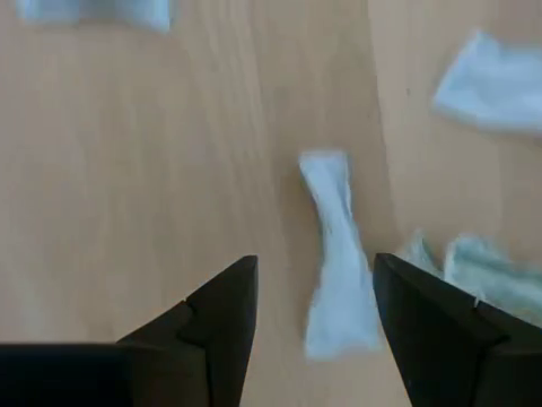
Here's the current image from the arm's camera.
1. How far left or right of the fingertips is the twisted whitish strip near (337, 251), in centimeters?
My estimate is 1.3 cm to the right.
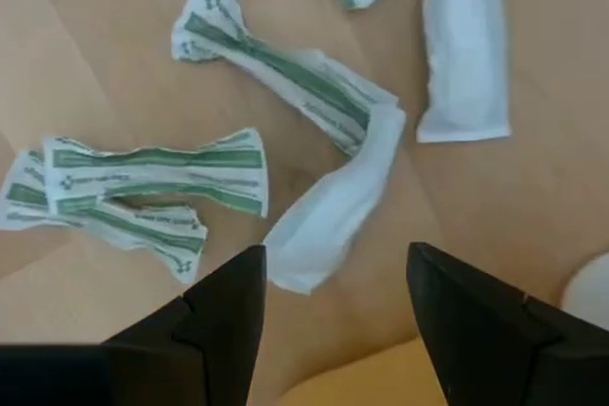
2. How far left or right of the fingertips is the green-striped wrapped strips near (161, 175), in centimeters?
My estimate is 6.2 cm to the left.
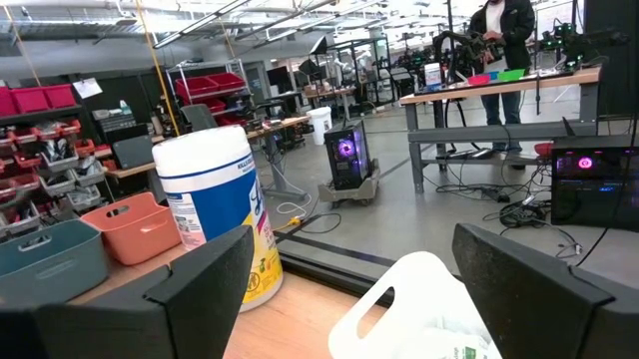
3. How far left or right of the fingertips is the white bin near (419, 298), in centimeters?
My estimate is 8.4 cm to the right.
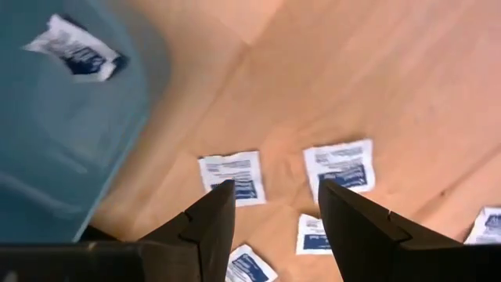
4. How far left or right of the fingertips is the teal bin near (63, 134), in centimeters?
My estimate is 15.4 cm to the left.
